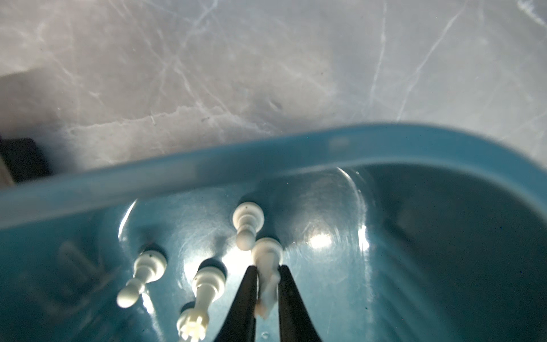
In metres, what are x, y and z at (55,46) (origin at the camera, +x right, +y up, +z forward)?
(-0.093, 0.049, 0.084)

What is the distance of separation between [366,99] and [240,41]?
6.3 cm

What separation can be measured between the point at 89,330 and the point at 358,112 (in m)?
0.16

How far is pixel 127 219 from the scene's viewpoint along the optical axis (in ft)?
0.32

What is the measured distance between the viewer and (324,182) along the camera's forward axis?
0.10 meters

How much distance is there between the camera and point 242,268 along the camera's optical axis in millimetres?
108

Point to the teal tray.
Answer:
[266, 148]

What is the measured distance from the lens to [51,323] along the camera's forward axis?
7.4 centimetres

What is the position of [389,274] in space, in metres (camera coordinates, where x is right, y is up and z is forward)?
(0.064, -0.053, 0.100)

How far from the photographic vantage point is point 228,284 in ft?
0.36

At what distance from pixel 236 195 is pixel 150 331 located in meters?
0.10

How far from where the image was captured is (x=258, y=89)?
0.09 metres

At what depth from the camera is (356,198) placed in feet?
0.32

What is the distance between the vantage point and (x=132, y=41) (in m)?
0.08

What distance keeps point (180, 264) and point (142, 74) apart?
3.63 inches
